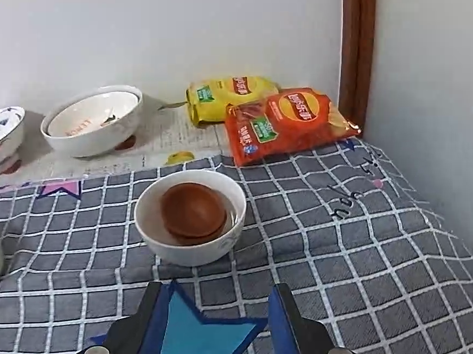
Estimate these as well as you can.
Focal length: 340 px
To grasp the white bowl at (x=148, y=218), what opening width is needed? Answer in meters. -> Approx. 0.119m.
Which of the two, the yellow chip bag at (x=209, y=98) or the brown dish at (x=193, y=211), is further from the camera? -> The yellow chip bag.
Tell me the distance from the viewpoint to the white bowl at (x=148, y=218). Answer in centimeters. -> Approx. 36.8cm.
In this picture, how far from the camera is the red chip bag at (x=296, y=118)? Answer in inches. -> Approx. 18.9in.
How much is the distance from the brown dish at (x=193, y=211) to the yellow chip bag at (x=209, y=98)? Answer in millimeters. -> Approx. 274mm.
